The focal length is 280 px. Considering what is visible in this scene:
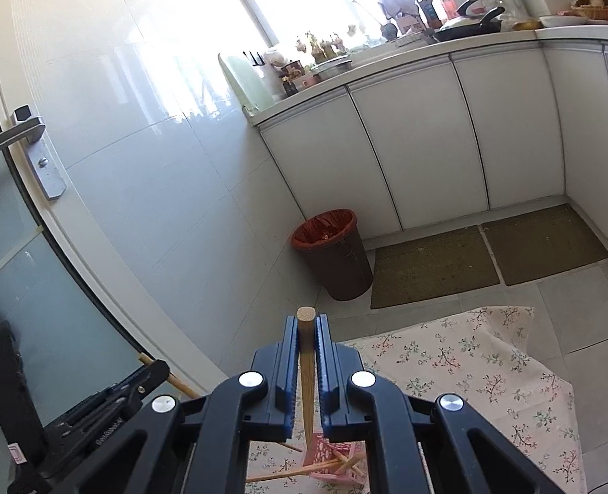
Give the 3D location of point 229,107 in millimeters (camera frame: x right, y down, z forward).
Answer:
(-282, -529, 948)

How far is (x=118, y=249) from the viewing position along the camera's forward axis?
501 millimetres

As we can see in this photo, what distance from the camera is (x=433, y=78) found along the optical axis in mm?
781

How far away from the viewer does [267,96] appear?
118.9 centimetres

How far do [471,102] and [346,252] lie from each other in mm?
737

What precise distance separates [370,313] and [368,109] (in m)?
0.751

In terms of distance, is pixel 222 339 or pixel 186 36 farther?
pixel 186 36

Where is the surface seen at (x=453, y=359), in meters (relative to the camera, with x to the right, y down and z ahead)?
(0.275, 0.206, 0.437)

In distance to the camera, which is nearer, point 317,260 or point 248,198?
point 248,198

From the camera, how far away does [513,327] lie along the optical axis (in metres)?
0.461

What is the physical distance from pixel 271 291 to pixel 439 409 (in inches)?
35.72

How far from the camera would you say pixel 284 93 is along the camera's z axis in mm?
1357

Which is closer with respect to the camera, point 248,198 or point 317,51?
point 248,198

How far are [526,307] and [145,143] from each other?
0.988m

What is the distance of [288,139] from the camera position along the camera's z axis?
1.077m

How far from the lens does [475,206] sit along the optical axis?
1.017m

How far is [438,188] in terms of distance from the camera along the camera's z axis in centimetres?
102.4

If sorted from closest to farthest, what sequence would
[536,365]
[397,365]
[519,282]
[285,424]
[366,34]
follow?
1. [285,424]
2. [536,365]
3. [397,365]
4. [519,282]
5. [366,34]

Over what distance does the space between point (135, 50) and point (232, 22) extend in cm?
77.8

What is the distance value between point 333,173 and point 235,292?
624 mm

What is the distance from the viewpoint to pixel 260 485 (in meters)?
0.380

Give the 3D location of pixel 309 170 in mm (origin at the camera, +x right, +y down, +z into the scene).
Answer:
(20, -315, 1137)

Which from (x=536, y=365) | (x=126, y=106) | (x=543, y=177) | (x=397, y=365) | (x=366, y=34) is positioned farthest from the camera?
(x=366, y=34)
